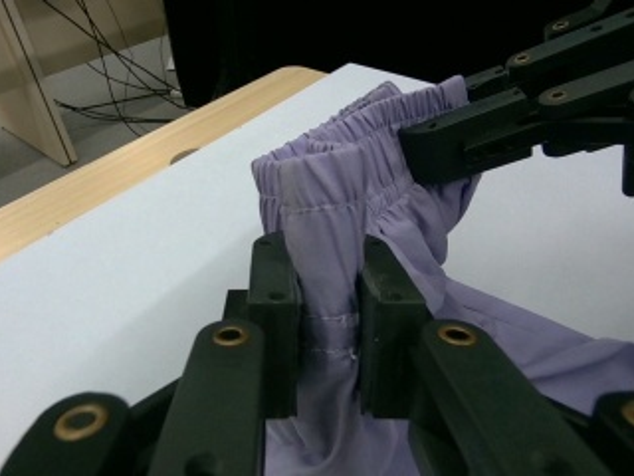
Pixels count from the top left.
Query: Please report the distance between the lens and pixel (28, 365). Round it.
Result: About 0.22 m
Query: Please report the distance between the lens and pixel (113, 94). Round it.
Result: About 1.96 m
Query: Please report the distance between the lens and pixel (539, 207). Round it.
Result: About 0.34 m
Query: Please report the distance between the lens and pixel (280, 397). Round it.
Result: About 0.08 m
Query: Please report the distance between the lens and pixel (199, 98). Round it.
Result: About 1.45 m
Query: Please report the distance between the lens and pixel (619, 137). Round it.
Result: About 0.14 m
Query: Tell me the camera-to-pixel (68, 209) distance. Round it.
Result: About 0.36 m
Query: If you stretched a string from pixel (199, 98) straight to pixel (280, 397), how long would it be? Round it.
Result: About 1.52 m
